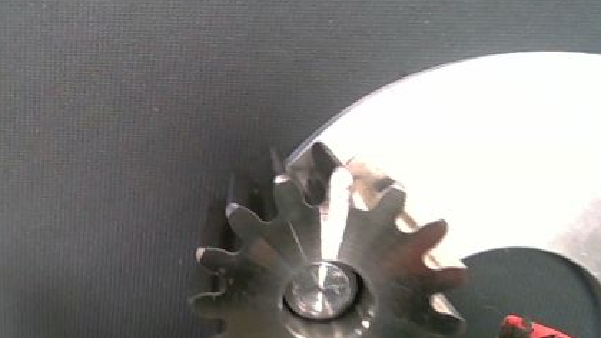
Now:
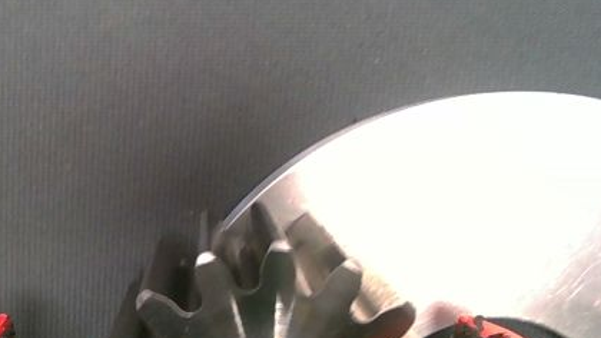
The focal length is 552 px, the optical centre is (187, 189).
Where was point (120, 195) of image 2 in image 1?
[199, 135]
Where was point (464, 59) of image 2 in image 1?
[505, 21]
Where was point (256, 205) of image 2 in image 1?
[318, 143]
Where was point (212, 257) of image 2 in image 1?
[287, 178]
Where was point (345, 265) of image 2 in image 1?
[393, 186]
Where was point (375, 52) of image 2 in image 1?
[426, 14]
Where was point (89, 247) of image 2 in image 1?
[171, 178]
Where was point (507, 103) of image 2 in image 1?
[540, 61]
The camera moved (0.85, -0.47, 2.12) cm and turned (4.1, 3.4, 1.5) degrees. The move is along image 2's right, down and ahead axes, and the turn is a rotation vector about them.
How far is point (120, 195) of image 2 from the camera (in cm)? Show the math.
Match in image 1: (199, 135)
Lens distortion: small
With the camera's turn undone = (199, 135) rotated by (-4.1, -3.4, -1.5) degrees = (165, 175)
Shift in x = 165 - 120 = 45 px
Pixels from centre = 165 - 187 = -22 px
Depth = (focal length × move right - pixels from centre × move ahead) / shift = (552 × 0.85 - (-22) × 2.12) / 45 = (469.2 - (-46.64)) / 45 = 515.84 / 45 = 11.5 cm
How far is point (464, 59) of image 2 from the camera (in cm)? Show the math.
Match in image 1: (505, 21)
Lens distortion: small
With the camera's turn undone = (505, 21) rotated by (-4.1, -3.4, -1.5) degrees = (454, 60)
Shift in x = 454 - 464 = -10 px
Pixels from centre = 454 - 187 = 267 px
Depth = (focal length × move right - pixels from centre × move ahead) / shift = (552 × 0.85 - 267 × 2.12) / (-10) = (469.2 - 566.04) / (-10) = -96.84 / (-10) = 9.7 cm
